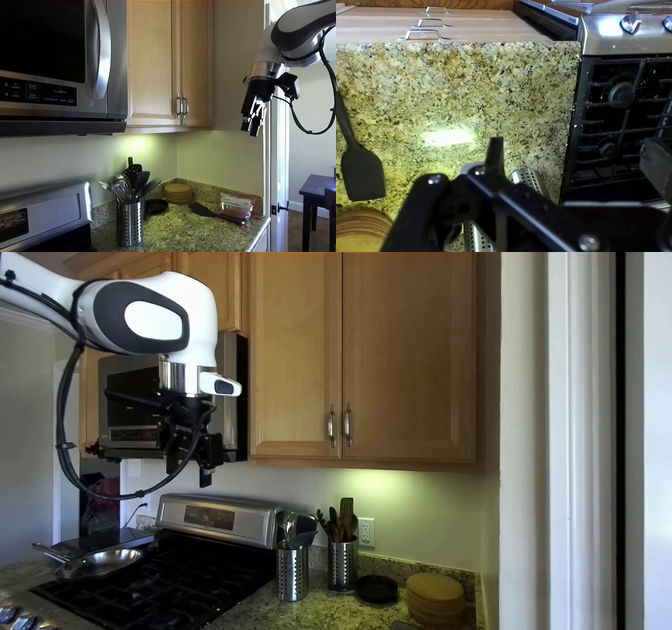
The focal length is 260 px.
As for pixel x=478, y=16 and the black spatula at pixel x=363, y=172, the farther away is pixel x=478, y=16.
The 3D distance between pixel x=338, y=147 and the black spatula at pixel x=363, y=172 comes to 87 millimeters.
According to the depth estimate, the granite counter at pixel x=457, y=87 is 637 millimeters from the camera.
